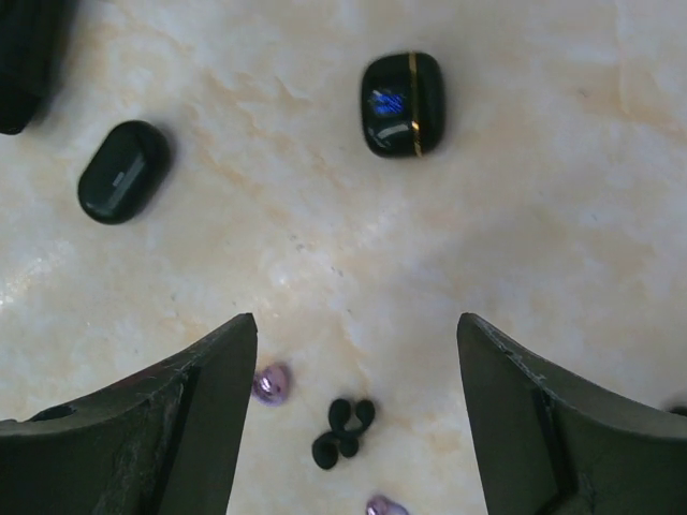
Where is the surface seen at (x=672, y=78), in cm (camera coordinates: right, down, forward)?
(16.5, -9.0, 22.2)

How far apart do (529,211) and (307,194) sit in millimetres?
124

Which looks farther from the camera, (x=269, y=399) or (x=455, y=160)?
(x=269, y=399)

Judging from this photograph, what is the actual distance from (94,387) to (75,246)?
94mm

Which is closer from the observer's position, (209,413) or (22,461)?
(22,461)

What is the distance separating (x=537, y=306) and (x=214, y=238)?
0.191 m

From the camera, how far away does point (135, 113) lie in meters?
0.294

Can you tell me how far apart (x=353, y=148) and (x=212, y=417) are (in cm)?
18.9

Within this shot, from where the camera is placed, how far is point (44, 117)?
30.9cm

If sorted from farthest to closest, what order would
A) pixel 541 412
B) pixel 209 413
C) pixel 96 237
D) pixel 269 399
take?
1. pixel 96 237
2. pixel 269 399
3. pixel 209 413
4. pixel 541 412

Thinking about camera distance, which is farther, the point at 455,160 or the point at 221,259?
the point at 221,259

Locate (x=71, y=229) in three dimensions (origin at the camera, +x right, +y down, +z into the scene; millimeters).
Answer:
(-176, -18, 310)

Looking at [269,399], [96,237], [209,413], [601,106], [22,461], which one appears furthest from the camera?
[96,237]

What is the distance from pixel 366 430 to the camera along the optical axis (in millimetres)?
270

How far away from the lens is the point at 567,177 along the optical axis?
0.236 meters

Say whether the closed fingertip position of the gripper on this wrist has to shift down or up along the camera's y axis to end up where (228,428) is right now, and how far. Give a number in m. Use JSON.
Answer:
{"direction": "down", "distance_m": 0.021}

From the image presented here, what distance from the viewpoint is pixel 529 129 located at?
239 mm

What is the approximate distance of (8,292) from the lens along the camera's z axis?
324 millimetres

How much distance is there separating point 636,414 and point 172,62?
29.8cm

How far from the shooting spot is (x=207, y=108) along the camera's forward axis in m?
0.282

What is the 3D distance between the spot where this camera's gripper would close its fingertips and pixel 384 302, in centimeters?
11.6

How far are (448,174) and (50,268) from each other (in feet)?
0.864

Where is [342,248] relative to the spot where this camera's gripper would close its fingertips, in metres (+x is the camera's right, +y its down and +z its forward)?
(-0.005, -0.027, 0.118)

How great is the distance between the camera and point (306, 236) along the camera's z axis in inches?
10.71

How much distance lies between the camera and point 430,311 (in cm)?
25.7

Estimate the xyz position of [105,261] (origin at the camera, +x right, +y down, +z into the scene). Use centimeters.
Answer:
(-15.2, 0.2, 30.5)

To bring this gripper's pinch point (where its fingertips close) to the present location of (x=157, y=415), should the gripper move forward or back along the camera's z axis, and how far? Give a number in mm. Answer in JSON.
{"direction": "back", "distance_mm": 71}
